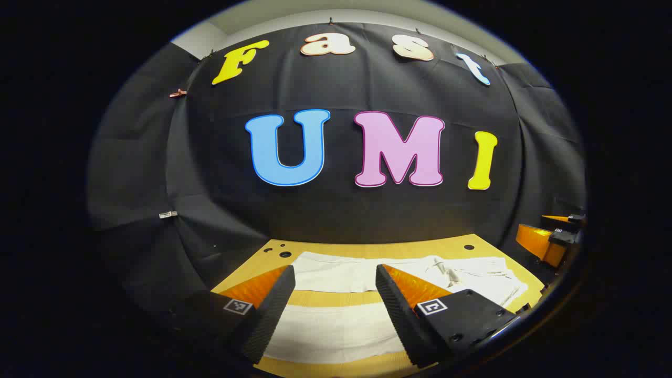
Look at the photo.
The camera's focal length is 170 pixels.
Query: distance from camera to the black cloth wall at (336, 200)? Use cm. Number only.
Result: 65.5
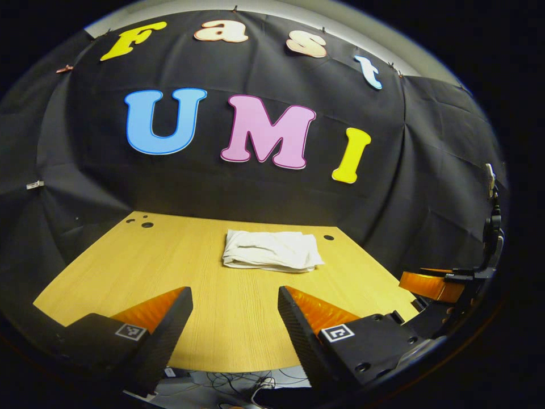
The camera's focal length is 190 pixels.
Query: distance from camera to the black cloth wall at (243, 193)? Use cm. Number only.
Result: 77.4
